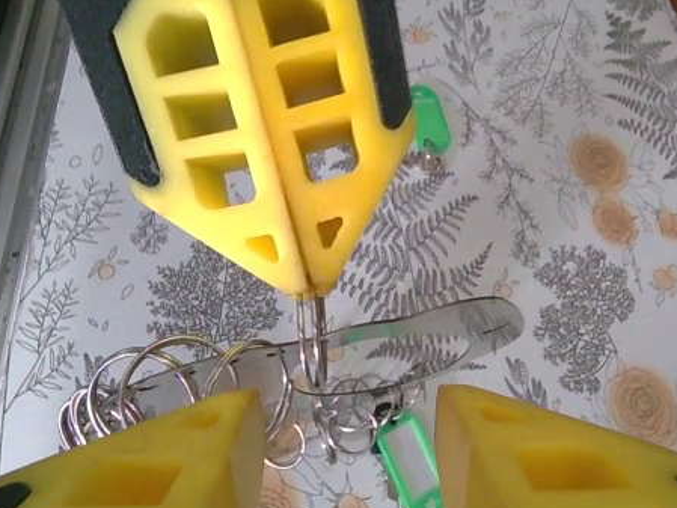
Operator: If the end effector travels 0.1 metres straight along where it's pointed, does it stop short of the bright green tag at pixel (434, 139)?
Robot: yes
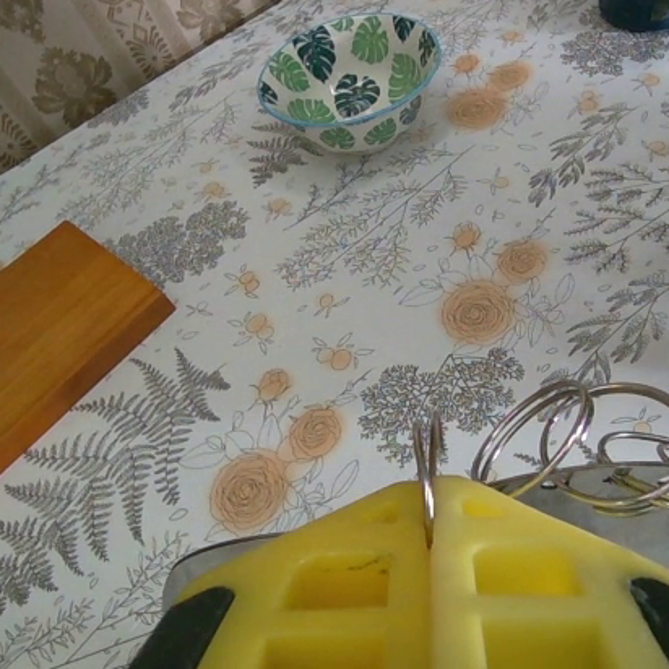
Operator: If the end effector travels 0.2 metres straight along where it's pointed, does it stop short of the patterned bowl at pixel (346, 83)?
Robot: yes
